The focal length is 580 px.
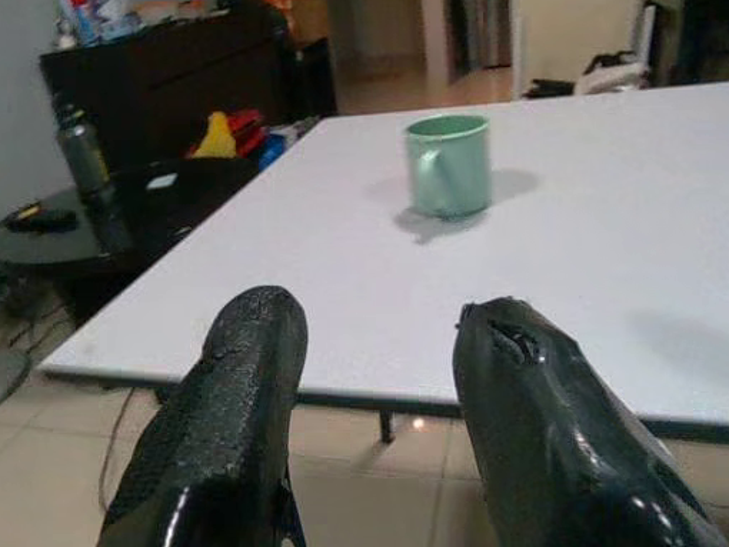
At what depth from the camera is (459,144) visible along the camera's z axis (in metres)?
0.502

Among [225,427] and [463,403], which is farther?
[463,403]

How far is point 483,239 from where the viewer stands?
1.607 ft

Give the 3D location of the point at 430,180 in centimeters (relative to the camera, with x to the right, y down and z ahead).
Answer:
(5.8, -8.1, 51.5)

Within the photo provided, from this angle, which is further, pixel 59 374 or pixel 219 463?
pixel 59 374

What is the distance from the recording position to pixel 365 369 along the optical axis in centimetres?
35.4

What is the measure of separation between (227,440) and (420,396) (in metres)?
0.271

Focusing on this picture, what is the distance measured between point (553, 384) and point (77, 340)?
452mm

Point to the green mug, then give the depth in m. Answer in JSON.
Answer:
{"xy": [449, 166], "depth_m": 0.510}

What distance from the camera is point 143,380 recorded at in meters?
0.388

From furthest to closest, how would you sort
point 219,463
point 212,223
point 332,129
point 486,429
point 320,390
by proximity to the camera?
point 332,129 → point 212,223 → point 320,390 → point 486,429 → point 219,463

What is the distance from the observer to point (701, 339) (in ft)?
1.126

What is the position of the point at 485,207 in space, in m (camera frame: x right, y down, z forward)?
(0.111, -0.060, 0.544)

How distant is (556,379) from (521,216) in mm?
467

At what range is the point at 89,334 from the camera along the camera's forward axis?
0.453 meters

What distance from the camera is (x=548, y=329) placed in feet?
0.259

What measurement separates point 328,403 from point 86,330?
23.7 centimetres

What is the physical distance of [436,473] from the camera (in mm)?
1101
